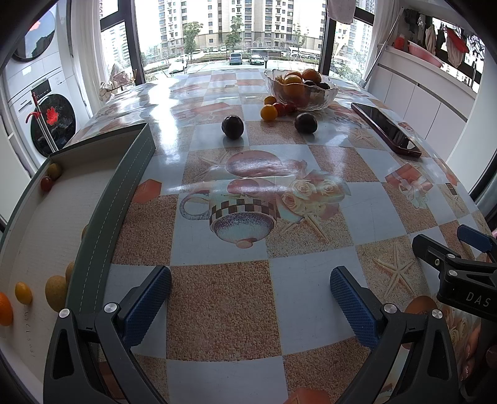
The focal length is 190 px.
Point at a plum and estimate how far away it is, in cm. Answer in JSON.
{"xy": [232, 126], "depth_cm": 19.4}
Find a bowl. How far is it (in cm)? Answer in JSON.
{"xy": [301, 90], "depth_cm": 22.8}
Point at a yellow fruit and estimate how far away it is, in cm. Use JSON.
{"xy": [269, 112], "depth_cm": 22.8}
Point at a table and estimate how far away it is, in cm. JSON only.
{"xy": [230, 305], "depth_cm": 10.3}
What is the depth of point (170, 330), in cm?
9.0
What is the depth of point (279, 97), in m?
0.253
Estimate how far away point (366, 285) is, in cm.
10.7
